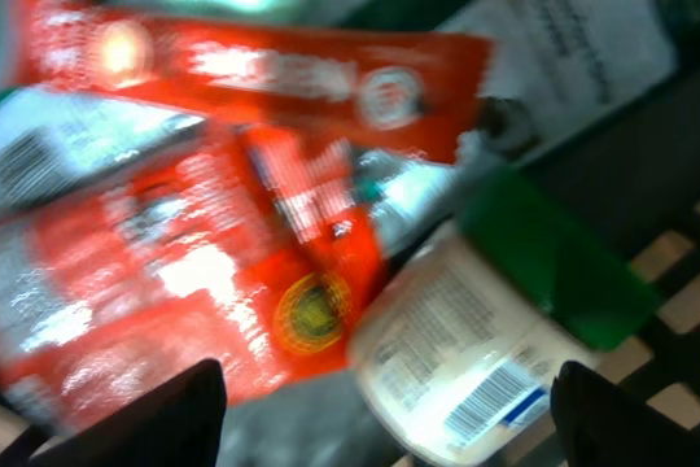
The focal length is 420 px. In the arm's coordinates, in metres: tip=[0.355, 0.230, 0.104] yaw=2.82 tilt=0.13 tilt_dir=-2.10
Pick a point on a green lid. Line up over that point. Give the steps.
Green lid: at (542, 251)
Spot straight below the gripper: (379, 288)
Gap right in the picture ≈ 0.043 m
Gap up in the picture ≈ 0.023 m
Picture right, in the arm's axes = (cos(yaw), sin(yaw)) = (cos(2.82), sin(2.82)) = (-0.949, 0.316)
Picture up, in the arm's axes = (-sin(yaw), cos(yaw)) = (-0.316, -0.949)
Move = gap right × picture right + gap up × picture up = 0.043 × (-0.949, 0.316) + 0.023 × (-0.316, -0.949) = (-0.048, -0.008) m
New position = tip + move = (0.355, 0.230) + (-0.048, -0.008) = (0.307, 0.222) m
Length of the move = √((-0.048)² + (-0.008)²) = 0.049 m
Lined up already (within 0.02 m)? 0.049 ≥ 0.02, so no
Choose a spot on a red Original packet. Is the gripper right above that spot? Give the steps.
Red Original packet: at (377, 88)
Spot straight below the gripper: (379, 288)
Gap right in the picture ≈ -0.001 m
Gap up in the picture ≈ 0.063 m
Picture right, in the arm's axes = (cos(yaw), sin(yaw)) = (cos(2.82), sin(2.82)) = (-0.949, 0.316)
Picture up, in the arm's axes = (-sin(yaw), cos(yaw)) = (-0.316, -0.949)
Move = gap right × picture right + gap up × picture up = -0.001 × (-0.949, 0.316) + 0.063 × (-0.316, -0.949) = (-0.019, -0.060) m
New position = tip + move = (0.355, 0.230) + (-0.019, -0.060) = (0.336, 0.170) m
Length of the move = √((-0.019)² + (-0.060)²) = 0.063 m
Lined up (within 0.02 m)? 0.063 ≥ 0.02, so no
